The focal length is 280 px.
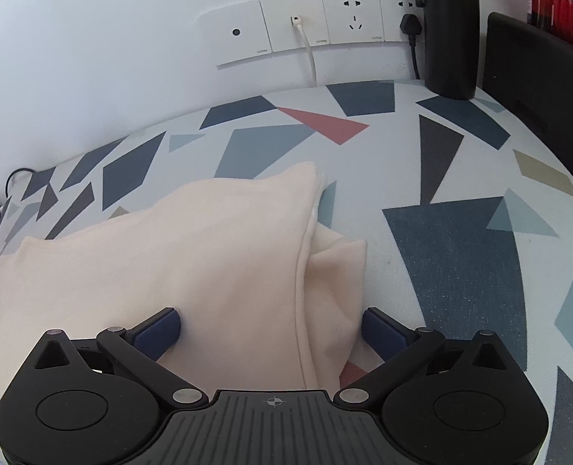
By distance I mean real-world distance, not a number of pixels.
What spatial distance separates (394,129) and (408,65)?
0.196 meters

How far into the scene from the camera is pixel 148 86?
14.72 inches

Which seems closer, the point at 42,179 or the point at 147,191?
the point at 147,191

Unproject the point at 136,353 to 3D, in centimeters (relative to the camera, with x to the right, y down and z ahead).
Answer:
(-4.4, 3.5, 7.0)

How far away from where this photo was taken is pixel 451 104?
308mm

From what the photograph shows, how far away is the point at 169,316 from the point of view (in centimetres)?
11.9

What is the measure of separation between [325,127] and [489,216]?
0.193 metres

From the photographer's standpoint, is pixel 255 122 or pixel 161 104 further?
pixel 161 104

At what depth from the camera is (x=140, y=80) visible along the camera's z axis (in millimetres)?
365

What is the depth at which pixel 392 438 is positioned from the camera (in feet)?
0.138

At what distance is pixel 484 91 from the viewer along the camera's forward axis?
1.101ft

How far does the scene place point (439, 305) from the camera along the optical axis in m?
0.149

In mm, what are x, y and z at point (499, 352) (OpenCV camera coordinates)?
(68, 36, 65)

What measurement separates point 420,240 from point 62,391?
0.204 metres

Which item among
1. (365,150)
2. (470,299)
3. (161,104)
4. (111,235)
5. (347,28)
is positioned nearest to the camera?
(470,299)

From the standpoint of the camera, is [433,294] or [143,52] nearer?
[433,294]

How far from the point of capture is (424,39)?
321 millimetres

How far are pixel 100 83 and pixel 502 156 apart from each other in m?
0.571

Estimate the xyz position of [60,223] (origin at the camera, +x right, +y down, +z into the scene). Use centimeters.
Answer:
(-29.6, -1.6, 29.0)

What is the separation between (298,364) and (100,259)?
0.550ft

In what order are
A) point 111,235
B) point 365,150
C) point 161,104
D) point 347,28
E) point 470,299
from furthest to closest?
point 161,104
point 347,28
point 365,150
point 111,235
point 470,299

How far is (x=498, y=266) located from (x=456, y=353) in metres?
0.122

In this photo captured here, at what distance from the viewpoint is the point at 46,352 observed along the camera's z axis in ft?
0.196
